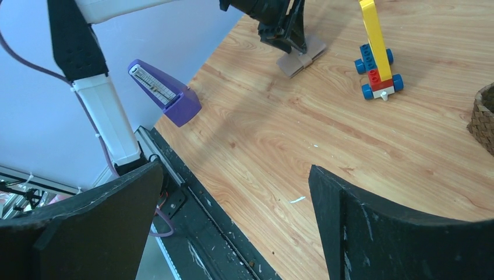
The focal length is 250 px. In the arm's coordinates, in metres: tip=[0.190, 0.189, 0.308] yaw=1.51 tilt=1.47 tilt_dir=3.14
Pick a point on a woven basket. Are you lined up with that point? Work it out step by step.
Woven basket: pixel (480, 125)
Spot straight below the gripper: (347, 246)
Error right in the image ≈ 0.194 m
Error up in the image ≈ 0.114 m
Image right, in the arm's axes = (cos(yaw), sin(yaw)) = (cos(1.51), sin(1.51)) = (0.061, 0.998)
Image up, in the arm's axes = (-sin(yaw), cos(yaw)) = (-0.998, 0.061)
Move = error right × image right + error up × image up = 0.194 × (0.061, 0.998) + 0.114 × (-0.998, 0.061) = (-0.102, 0.201) m
New position = tip + move = (0.190, 0.189) + (-0.102, 0.201) = (0.088, 0.390) m
Distance to move = √((-0.102)² + 0.201²) = 0.225 m
Lined up (within 0.02 m)? 0.225 ≥ 0.02, so no
